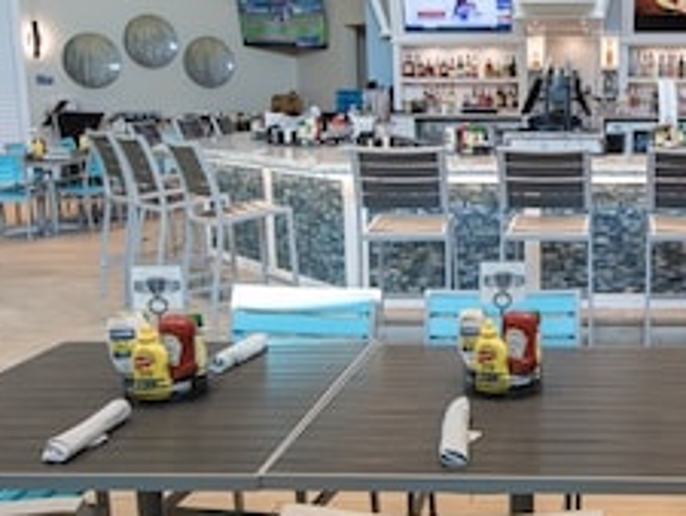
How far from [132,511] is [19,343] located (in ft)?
8.20

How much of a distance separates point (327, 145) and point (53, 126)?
6020 millimetres

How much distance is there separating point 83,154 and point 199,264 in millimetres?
2722

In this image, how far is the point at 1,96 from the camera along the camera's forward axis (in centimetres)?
1328

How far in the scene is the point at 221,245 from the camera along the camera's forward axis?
6.50 metres

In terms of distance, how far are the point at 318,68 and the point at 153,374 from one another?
1251cm

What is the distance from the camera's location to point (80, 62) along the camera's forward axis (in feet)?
44.6

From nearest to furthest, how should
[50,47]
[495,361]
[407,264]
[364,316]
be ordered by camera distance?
1. [495,361]
2. [364,316]
3. [407,264]
4. [50,47]

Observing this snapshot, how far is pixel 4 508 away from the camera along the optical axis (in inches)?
57.8

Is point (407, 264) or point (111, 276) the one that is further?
point (111, 276)

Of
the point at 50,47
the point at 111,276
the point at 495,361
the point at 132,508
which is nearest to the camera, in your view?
the point at 495,361

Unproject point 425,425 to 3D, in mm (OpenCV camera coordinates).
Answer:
(178, 347, 1927)

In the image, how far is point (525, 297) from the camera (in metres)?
2.50

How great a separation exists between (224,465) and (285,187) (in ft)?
14.9

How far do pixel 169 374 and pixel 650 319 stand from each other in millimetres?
3433

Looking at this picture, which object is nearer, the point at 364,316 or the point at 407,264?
the point at 364,316

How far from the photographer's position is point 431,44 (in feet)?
38.5

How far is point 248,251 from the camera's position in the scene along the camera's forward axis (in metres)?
7.45

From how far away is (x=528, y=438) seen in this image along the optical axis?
181 centimetres

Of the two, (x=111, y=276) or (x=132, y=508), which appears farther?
(x=111, y=276)

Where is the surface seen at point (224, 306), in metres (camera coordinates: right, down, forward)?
(-0.69, 0.30, 6.23)

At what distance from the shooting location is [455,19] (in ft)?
37.6

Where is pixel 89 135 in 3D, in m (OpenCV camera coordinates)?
(-1.77, -0.91, 7.49)
